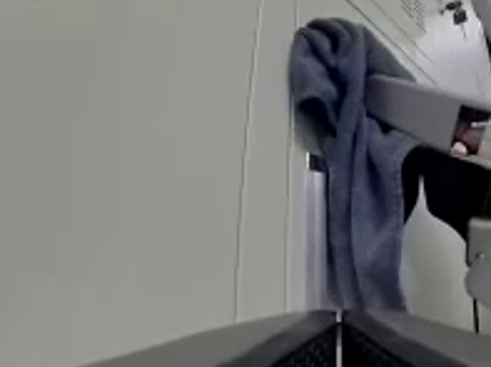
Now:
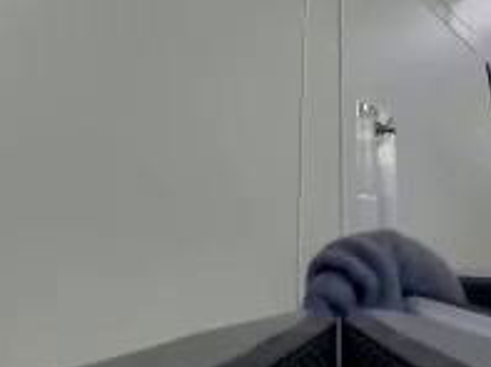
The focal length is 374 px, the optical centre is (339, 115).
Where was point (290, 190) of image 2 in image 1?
[229, 242]
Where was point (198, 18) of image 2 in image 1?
[133, 54]
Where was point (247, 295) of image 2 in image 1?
out of view
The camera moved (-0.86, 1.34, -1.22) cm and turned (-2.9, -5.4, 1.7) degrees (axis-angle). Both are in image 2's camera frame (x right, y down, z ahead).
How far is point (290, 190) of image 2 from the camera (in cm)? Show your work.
In image 1: (229, 242)
Lens distortion: too large to triangulate
Depth ≈ 18.0 cm
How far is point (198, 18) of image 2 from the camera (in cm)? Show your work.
In image 1: (133, 54)
Lens distortion: too large to triangulate
Depth ≈ 16.3 cm
